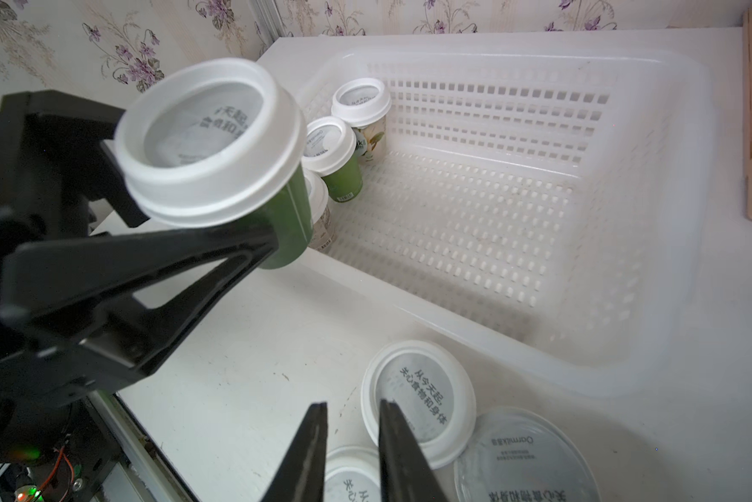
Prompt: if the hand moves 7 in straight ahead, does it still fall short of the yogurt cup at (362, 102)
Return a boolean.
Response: true

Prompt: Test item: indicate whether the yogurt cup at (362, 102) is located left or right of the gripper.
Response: right

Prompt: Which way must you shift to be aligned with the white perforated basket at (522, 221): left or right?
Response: right

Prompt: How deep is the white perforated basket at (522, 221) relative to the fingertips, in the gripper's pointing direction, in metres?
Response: 0.22 m

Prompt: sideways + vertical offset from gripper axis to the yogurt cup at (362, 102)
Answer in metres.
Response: right 0.02 m, then up 0.09 m

